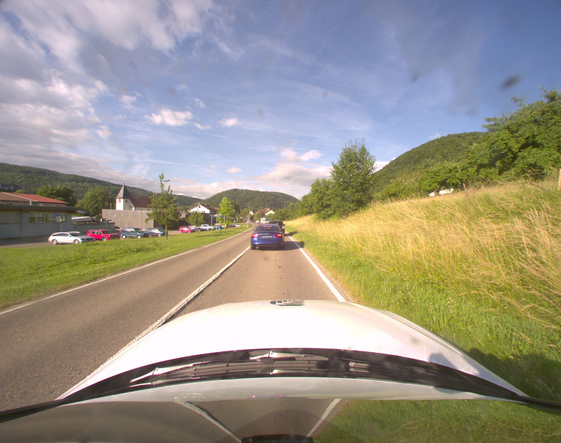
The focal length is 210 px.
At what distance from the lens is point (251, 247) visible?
12.4m

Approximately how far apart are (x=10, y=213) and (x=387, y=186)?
61.6 meters

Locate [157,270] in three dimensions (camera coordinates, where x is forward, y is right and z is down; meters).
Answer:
(6.53, -3.94, 1.55)

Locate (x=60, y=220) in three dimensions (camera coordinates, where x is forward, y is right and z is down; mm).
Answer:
(35651, -38044, 124)

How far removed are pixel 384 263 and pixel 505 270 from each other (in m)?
2.75

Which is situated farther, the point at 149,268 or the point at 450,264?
the point at 149,268

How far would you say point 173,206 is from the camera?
2316cm

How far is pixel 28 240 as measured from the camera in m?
29.7

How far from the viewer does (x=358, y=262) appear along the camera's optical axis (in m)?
6.28

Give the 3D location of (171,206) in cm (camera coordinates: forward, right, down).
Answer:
(2197, -1182, -141)

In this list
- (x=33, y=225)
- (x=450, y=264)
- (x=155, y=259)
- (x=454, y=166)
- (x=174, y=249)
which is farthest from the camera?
(x=33, y=225)

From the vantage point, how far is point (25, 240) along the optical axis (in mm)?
29373

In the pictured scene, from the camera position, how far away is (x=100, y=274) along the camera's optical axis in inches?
242

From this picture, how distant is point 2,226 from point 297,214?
156ft

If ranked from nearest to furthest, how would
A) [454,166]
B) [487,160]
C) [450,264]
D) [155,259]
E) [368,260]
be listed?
[450,264], [368,260], [155,259], [487,160], [454,166]

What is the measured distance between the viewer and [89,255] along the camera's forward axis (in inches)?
470

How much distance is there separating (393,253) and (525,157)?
15.7 meters

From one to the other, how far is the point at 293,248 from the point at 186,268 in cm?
611

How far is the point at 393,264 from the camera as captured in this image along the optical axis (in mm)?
6183

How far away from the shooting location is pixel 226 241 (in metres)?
16.7

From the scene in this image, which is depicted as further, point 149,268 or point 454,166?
point 454,166

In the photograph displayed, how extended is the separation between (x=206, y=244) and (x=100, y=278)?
8847 millimetres

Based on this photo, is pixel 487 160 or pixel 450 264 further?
pixel 487 160
